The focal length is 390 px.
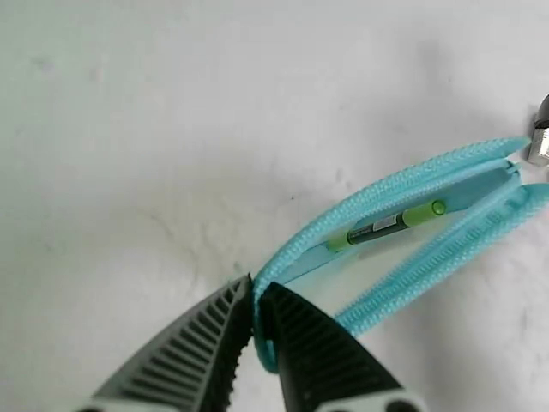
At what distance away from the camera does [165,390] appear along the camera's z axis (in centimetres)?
8.8

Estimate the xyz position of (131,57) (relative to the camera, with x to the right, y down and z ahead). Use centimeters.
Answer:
(-13.4, -14.1, 36.7)

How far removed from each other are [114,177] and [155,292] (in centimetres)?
10.7

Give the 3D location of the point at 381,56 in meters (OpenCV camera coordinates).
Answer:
(0.098, -0.138, 0.356)

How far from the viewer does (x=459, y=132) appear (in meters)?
0.335

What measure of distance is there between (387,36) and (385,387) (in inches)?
13.66

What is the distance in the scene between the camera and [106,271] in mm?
319

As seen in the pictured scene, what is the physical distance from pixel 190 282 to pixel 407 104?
0.242m

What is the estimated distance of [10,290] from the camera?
31.9cm

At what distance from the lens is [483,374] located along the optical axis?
288 mm

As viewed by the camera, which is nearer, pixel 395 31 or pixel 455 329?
pixel 455 329

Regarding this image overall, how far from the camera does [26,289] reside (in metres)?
0.318

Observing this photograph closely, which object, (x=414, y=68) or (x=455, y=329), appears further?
(x=414, y=68)

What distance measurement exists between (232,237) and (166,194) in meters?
0.069

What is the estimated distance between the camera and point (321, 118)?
344 millimetres

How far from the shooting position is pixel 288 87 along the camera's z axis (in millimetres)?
353
